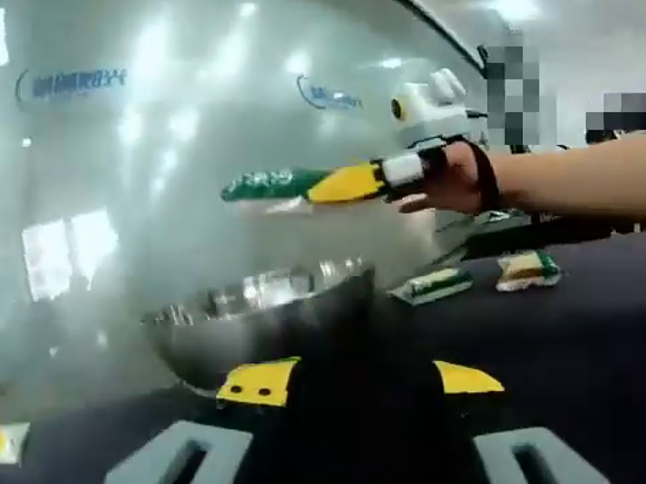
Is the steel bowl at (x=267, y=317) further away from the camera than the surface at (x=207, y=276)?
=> No.
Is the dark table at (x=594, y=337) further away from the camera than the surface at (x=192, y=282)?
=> No.
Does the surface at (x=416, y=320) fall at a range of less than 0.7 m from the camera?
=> Yes.
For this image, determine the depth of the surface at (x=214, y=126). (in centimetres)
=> 48.9 cm.
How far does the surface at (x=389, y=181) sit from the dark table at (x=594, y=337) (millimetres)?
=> 267 mm.
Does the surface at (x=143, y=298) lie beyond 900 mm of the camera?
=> No.
